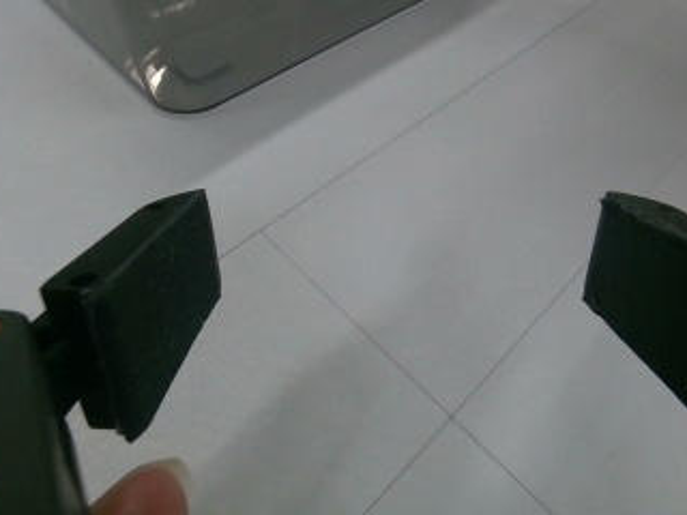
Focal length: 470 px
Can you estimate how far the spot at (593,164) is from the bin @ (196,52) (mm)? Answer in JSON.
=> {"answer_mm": 190}
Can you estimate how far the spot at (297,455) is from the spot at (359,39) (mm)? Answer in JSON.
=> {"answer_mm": 200}
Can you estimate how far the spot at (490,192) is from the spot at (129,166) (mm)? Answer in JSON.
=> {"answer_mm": 145}
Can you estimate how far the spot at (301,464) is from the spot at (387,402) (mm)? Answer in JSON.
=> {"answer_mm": 30}
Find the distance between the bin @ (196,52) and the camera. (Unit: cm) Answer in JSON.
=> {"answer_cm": 22.6}
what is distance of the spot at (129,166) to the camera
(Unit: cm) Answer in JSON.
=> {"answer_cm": 19.0}
